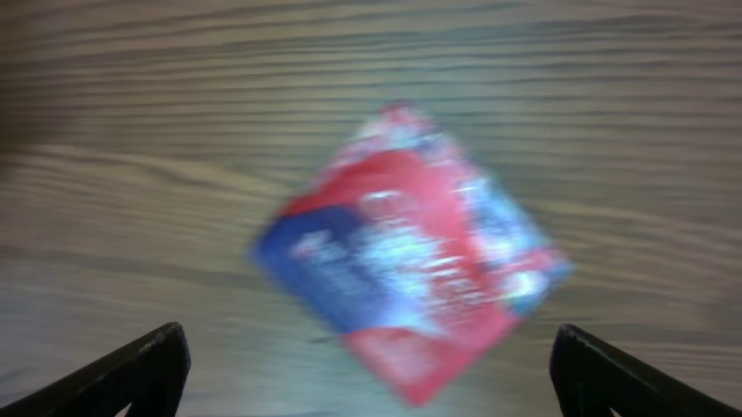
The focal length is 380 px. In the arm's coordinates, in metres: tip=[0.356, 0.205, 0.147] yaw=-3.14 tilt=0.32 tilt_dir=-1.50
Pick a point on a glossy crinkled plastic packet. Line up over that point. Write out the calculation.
Glossy crinkled plastic packet: at (366, 265)
Spot straight below the gripper: (372, 255)
Offset right in the picture ≈ -0.003 m
Offset up in the picture ≈ -0.006 m
Picture right, in the arm's axes = (cos(yaw), sin(yaw)) = (cos(-3.14), sin(-3.14)) = (-1.000, -0.002)
Picture up, in the arm's axes = (-sin(yaw), cos(yaw)) = (0.002, -1.000)
Move = offset right × picture right + offset up × picture up = -0.003 × (-1.000, -0.002) + (-0.006) × (0.002, -1.000) = (0.003, 0.006) m
Target = tip + move = (0.356, 0.205) + (0.003, 0.006) = (0.359, 0.211) m
Distance to move = √(0.003² + 0.006²) = 0.007 m
Lined up before moving (within 0.02 m)? 0.007 < 0.02, so yes
